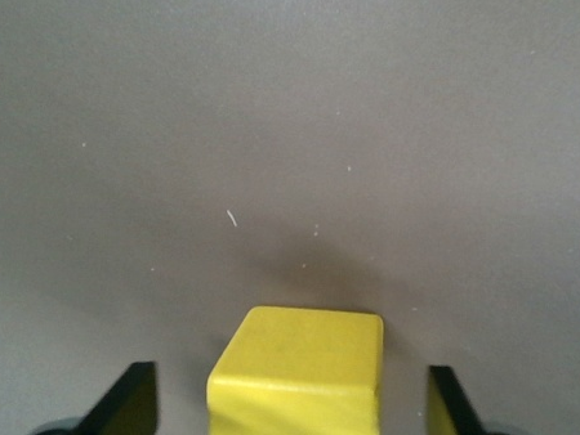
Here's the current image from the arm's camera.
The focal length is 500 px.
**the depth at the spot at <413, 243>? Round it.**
Roughly 0.17 metres.

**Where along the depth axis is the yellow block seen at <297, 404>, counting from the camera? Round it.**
Roughly 0.14 metres from the viewpoint.

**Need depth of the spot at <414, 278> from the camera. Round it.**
I'd estimate 0.17 metres.

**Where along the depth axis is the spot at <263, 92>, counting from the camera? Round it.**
About 0.17 metres from the camera.

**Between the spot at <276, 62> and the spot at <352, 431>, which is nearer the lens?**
The spot at <352, 431> is closer to the camera.

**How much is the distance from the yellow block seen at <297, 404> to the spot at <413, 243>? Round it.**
Around 0.07 metres, point to point.

